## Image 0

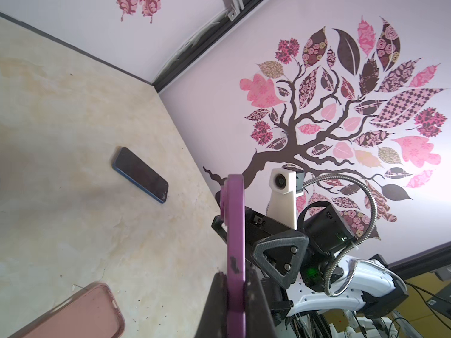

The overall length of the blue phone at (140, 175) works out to 149 millimeters.
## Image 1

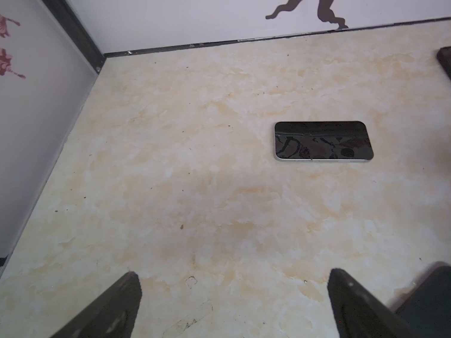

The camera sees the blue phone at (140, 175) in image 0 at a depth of 467 millimeters.
